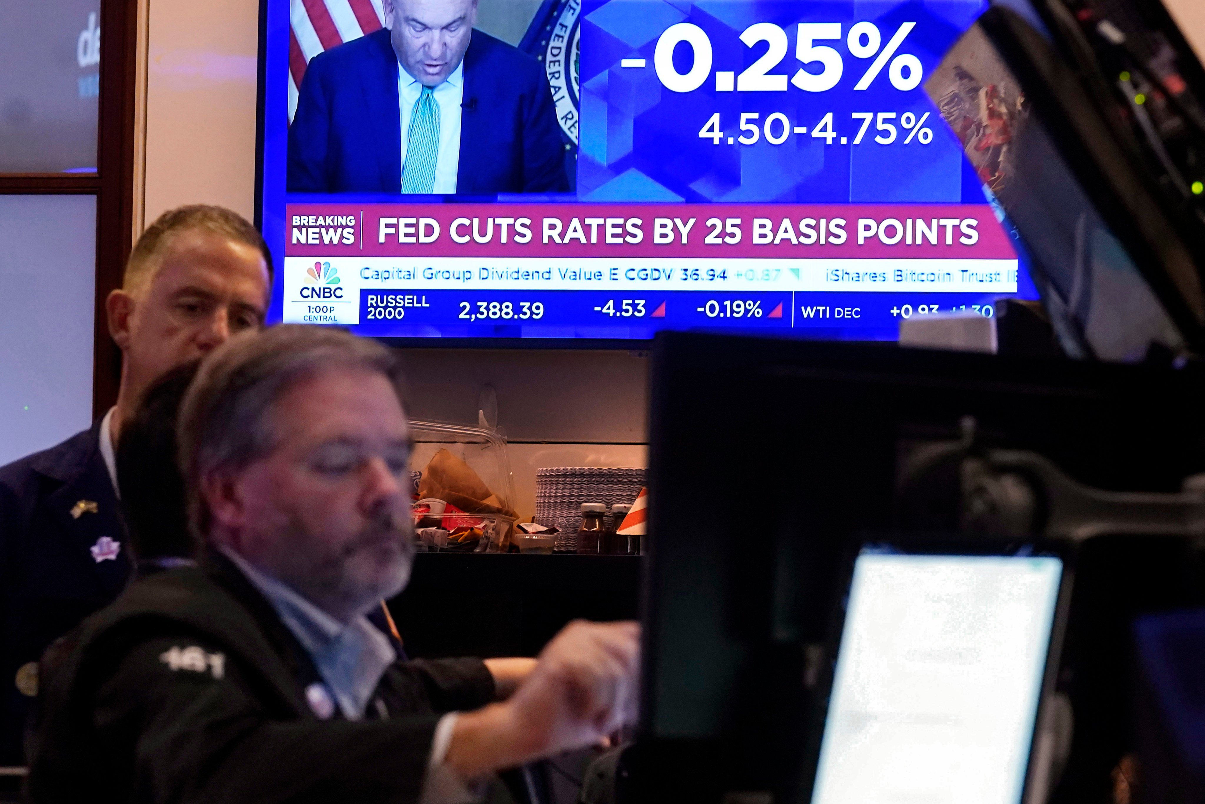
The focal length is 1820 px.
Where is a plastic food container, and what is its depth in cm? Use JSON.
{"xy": [485, 469], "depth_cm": 247.9}
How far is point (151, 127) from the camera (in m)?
2.570
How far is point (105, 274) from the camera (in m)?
2.562
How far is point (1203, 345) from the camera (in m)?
1.331
